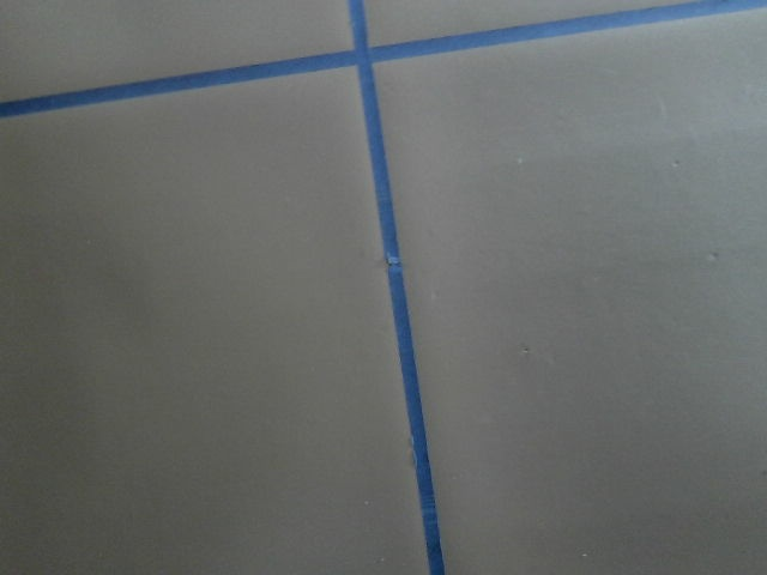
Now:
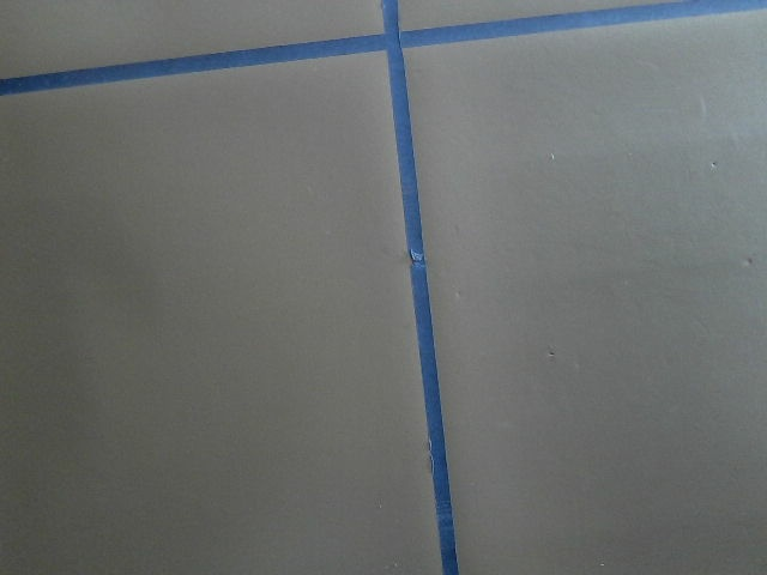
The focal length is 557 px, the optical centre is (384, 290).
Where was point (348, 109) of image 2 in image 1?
[322, 122]
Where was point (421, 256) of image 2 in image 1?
[397, 260]
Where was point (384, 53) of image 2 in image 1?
[354, 68]
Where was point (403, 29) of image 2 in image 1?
[371, 45]
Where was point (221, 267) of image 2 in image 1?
[205, 277]
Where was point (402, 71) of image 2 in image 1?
[372, 84]
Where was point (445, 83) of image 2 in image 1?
[414, 94]
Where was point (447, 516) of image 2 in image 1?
[431, 511]
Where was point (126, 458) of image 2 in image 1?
[119, 463]
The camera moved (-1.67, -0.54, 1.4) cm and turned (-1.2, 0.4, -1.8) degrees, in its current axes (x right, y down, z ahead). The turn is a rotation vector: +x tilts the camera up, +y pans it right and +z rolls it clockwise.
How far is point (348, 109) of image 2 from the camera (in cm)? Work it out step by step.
Match in image 1: (322, 122)
Lens distortion: small
Corrected for the turn = (322, 122) rotated by (1.2, -0.4, 1.8) degrees = (323, 107)
Shift in x = 323 - 348 = -25 px
Pixels from centre = 323 - 384 = -61 px
Depth = (focal length * move right - pixels from centre * move ahead) / shift = (557 * (-1.67) - (-61) * 1.4) / (-25) = (-930.19 - (-85.4)) / (-25) = -844.79 / (-25) = 33.8 cm
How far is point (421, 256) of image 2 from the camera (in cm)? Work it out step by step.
Match in image 1: (397, 260)
Lens distortion: small
Corrected for the turn = (397, 260) rotated by (1.2, -0.4, 1.8) degrees = (394, 249)
Shift in x = 394 - 421 = -27 px
Pixels from centre = 394 - 384 = 10 px
Depth = (focal length * move right - pixels from centre * move ahead) / shift = (557 * (-1.67) - 10 * 1.4) / (-27) = (-930.19 - 14) / (-27) = -944.19 / (-27) = 35.0 cm
